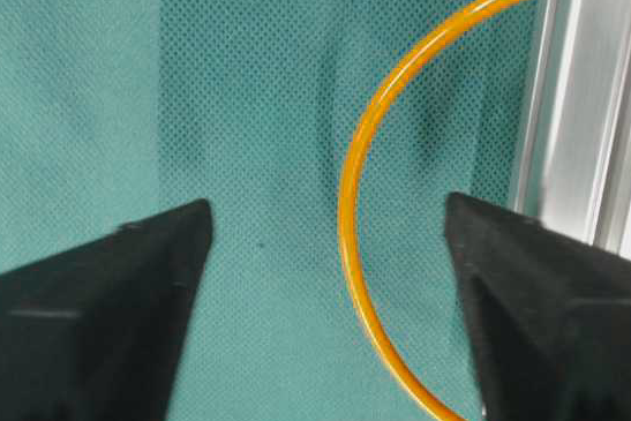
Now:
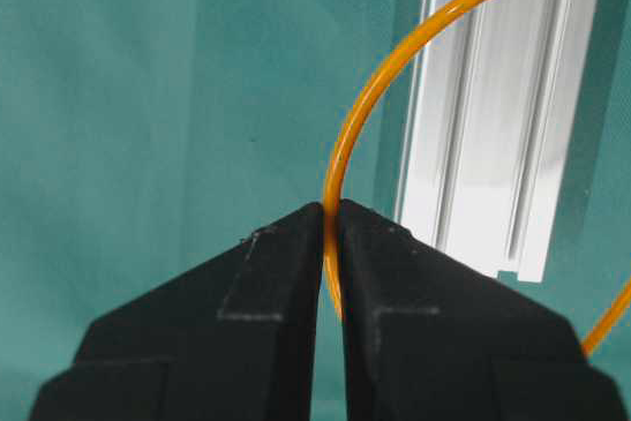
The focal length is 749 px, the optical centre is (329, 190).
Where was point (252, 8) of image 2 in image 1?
[261, 73]
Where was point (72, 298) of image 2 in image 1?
out of view
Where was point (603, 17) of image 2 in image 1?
out of view
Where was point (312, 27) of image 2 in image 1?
[356, 99]
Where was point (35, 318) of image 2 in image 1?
out of view
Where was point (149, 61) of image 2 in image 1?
[108, 155]
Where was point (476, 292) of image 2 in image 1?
on the gripper
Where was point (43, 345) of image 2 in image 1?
out of view
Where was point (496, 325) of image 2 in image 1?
on the gripper
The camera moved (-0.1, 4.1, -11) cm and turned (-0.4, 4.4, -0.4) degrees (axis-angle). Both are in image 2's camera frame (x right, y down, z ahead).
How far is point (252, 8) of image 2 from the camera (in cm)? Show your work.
Same point in image 1: (261, 73)
Lens distortion: small
With the camera's turn undone = (261, 73) rotated by (0.4, -4.4, 0.4) degrees = (203, 66)
Disparity in y = 66 - 8 = 58 px
Pixels from centre = 66 - 190 = -124 px
Depth = (focal length * move down - pixels from centre * move ahead) / disparity = (749 * 4.1 - (-124) * (-11)) / 58 = (3070.9 - 1364) / 58 = 1706.9 / 58 = 29.4 cm
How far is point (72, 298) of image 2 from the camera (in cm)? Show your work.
Same point in image 1: out of view, so can't triangulate
Depth by eye: about 34.4 cm
